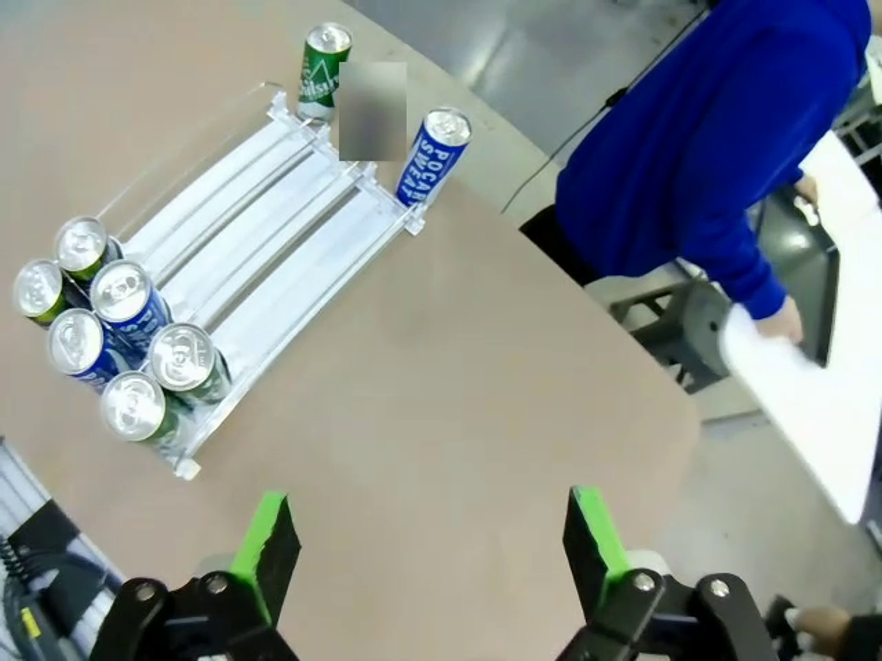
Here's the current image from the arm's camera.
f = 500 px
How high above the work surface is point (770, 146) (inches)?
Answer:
approx. 9.3 inches
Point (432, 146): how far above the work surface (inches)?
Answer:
approx. 4.5 inches
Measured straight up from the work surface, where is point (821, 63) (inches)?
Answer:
approx. 14.1 inches
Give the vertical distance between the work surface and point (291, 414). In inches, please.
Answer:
approx. 0.0 inches
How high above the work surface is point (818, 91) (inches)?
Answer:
approx. 13.0 inches
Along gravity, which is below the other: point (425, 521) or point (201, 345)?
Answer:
point (425, 521)
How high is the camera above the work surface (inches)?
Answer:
approx. 19.9 inches
